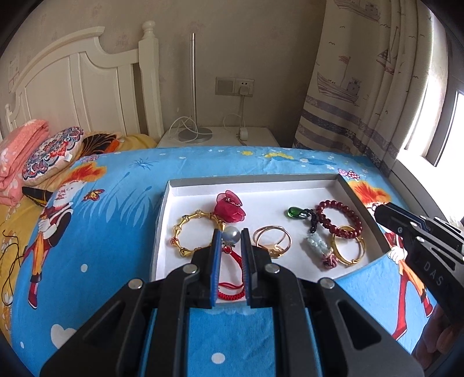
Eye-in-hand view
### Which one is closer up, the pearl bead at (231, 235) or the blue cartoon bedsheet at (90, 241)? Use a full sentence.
Between the pearl bead at (231, 235) and the blue cartoon bedsheet, the one closer to the camera is the pearl bead.

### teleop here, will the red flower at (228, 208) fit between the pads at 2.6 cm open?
no

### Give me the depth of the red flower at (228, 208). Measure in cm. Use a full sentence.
The camera sees the red flower at (228, 208) at a depth of 21.6 cm.

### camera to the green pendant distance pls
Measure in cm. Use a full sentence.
The green pendant lies at roughly 23.7 cm from the camera.

